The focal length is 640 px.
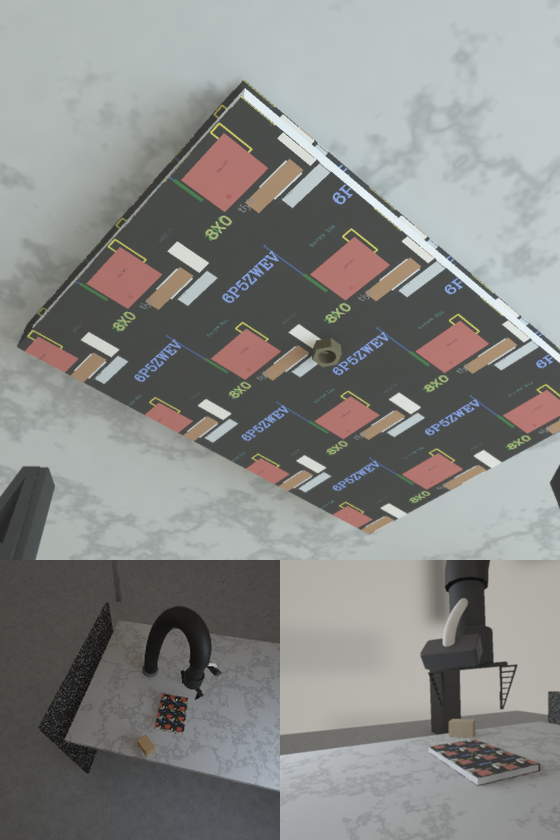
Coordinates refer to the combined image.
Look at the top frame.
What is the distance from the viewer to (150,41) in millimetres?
186

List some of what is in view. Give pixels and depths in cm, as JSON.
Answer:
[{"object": "nut", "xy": [326, 358], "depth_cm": 24.3}, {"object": "book", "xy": [288, 280], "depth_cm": 22.3}]

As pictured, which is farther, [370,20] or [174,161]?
[174,161]

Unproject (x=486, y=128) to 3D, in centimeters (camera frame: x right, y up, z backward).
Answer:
(6.5, 4.8, -20.3)

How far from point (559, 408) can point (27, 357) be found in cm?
22.0

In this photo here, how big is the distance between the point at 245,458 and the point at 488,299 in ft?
0.41

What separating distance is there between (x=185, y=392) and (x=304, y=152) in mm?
115

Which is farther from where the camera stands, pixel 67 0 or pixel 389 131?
pixel 389 131

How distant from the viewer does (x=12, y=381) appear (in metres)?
0.27

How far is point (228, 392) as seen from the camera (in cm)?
25.8

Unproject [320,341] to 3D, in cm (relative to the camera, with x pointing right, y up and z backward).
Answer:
(1.5, -2.3, -23.9)

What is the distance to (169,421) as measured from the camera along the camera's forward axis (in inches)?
10.61

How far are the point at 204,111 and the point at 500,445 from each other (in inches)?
7.45

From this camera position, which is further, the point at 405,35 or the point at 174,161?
the point at 174,161

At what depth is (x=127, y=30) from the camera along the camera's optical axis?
0.18m

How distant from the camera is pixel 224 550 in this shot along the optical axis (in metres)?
0.36

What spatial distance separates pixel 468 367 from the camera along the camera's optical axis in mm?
250

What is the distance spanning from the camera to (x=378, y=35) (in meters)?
0.18
